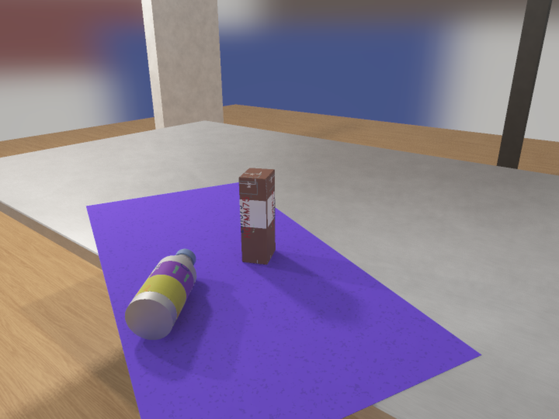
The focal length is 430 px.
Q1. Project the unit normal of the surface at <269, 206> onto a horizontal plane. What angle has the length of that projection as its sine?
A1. 90°.

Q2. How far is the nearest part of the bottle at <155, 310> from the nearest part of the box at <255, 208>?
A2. 0.073 meters.

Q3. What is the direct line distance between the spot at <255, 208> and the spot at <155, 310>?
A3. 0.214 meters.

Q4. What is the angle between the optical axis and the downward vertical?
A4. 69°.

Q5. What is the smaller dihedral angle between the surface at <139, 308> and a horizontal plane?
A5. 90°.

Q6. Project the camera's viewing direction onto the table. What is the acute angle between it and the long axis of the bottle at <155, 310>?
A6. 5°.

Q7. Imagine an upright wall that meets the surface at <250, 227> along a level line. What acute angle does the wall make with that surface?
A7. 0°.

